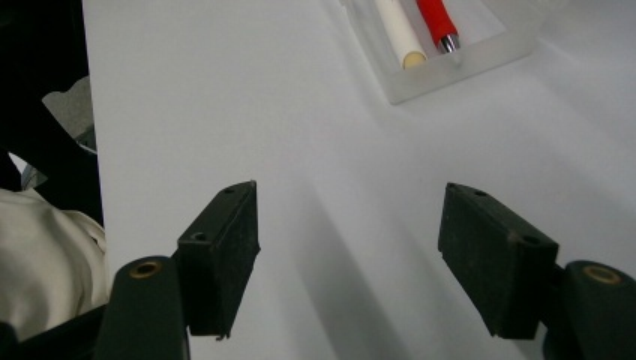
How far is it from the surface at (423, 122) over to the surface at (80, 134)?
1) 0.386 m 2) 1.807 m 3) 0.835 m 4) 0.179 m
2)
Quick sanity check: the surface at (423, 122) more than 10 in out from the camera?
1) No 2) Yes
1)
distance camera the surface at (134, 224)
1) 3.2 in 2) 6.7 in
2)
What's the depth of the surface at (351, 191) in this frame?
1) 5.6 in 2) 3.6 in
1)
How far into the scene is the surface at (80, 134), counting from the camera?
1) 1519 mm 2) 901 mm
1)
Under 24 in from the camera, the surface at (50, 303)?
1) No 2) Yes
2)
